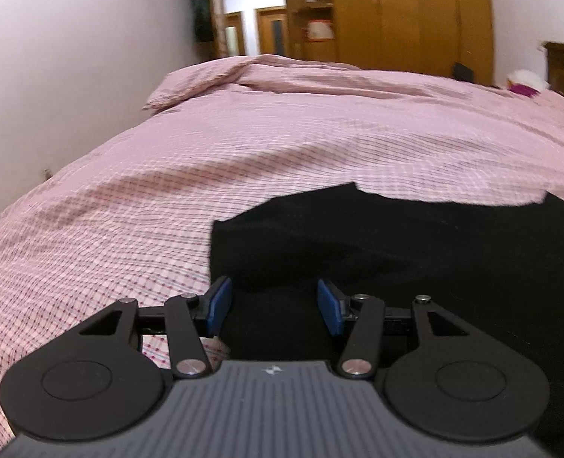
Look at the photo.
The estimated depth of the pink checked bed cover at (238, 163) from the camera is 29 cm.
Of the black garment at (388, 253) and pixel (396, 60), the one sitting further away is pixel (396, 60).
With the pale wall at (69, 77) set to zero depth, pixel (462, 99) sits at -44 cm.
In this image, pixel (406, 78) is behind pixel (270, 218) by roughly 55 cm.
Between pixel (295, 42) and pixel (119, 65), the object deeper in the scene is pixel (295, 42).
